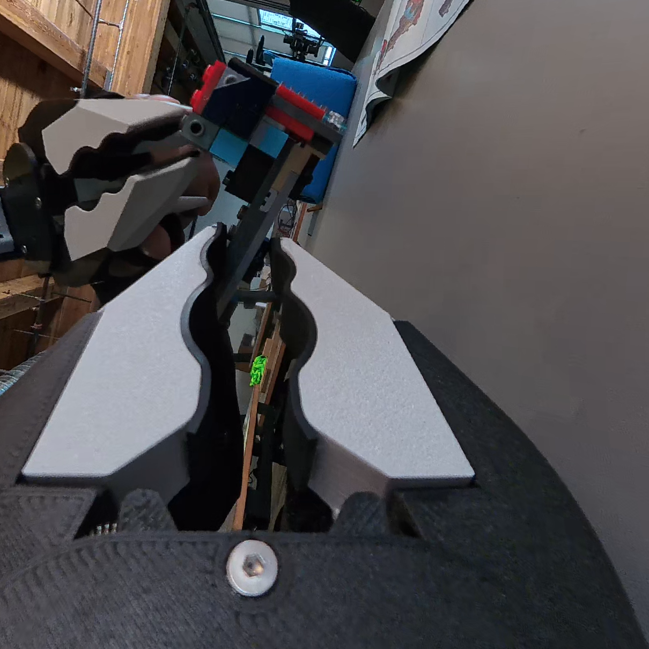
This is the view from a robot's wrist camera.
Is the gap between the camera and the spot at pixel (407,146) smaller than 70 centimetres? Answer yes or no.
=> Yes.
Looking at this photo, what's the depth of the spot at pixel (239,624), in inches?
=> 2.0 inches.
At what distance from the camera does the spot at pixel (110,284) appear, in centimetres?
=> 21.1 centimetres.
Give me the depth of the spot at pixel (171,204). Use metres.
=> 0.163 metres.
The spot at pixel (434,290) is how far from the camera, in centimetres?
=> 20.4 centimetres.
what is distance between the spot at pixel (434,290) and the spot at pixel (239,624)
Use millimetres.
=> 171 millimetres.
